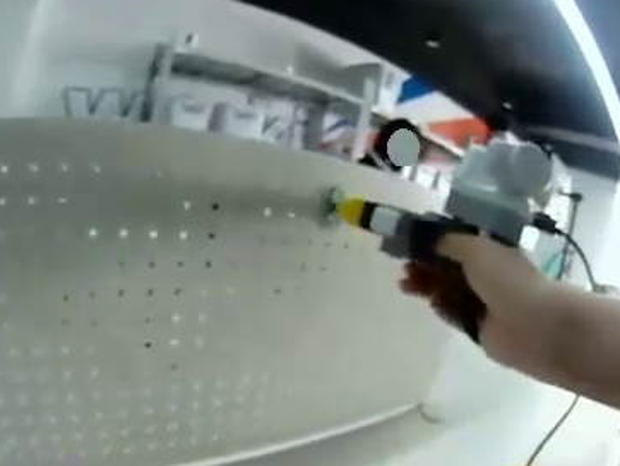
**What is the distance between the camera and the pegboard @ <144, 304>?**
Roughly 0.29 meters.

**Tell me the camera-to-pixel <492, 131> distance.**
Roughly 4.48 meters.

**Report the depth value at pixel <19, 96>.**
Roughly 1.74 meters.

